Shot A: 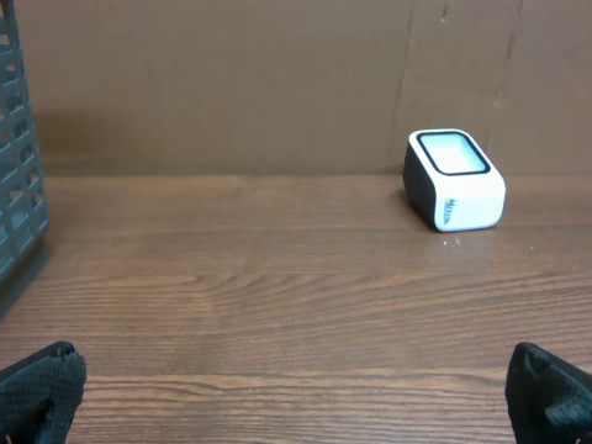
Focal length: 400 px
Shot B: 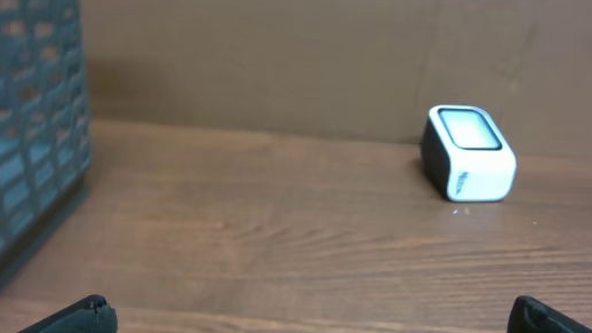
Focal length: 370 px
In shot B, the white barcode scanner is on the right.
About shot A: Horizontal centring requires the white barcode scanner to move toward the left.
